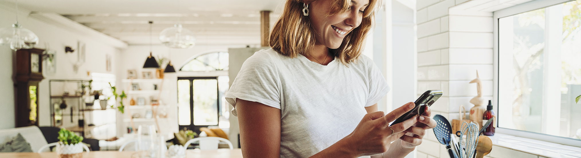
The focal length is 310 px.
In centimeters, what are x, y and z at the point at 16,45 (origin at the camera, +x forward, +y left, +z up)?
(271, 240, 29)

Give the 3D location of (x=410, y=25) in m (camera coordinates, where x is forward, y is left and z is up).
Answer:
(2.21, -0.86, 0.39)

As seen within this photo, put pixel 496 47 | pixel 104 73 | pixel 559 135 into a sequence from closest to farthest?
pixel 559 135, pixel 496 47, pixel 104 73

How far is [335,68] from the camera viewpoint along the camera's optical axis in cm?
82

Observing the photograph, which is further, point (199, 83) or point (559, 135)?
point (199, 83)

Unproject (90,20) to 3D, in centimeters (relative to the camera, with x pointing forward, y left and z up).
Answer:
(555, 358, 106)

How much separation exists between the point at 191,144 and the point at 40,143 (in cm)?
202

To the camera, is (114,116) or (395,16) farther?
(114,116)

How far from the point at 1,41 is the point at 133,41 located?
19.3 feet

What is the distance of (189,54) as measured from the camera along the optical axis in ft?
28.3

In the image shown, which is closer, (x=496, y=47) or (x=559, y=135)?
(x=559, y=135)

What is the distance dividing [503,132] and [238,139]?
338 centimetres

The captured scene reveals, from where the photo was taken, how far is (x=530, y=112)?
5.11 ft

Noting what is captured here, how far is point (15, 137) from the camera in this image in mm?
3867

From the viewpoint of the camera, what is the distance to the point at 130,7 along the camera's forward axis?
438 centimetres

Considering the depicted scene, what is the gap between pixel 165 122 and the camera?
8.72 meters

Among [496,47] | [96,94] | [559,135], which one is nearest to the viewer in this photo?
[559,135]

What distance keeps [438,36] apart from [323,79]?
117cm

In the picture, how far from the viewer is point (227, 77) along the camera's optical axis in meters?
8.89

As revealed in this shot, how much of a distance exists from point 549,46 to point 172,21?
5.94m

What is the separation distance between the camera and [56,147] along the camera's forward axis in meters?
2.17

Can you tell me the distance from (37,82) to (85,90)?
162 centimetres

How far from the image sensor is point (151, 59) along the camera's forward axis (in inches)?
232
